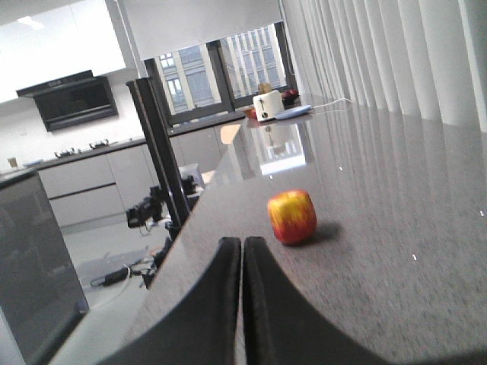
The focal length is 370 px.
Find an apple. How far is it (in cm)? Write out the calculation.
Position in the image: (290, 209)
Opposite edges: (284, 191), (300, 241)
Span in the image = √((300 − 284)² + (241 − 191)²) = 52 px
Actual span ≈ 7.2 cm
Distance from the camera = focal length × actual span ÷ span in the image = 370 × 7.2 ÷ 52 = 51.2 cm
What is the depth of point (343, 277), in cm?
40.9
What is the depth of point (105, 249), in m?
3.53
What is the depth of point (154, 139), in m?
2.13
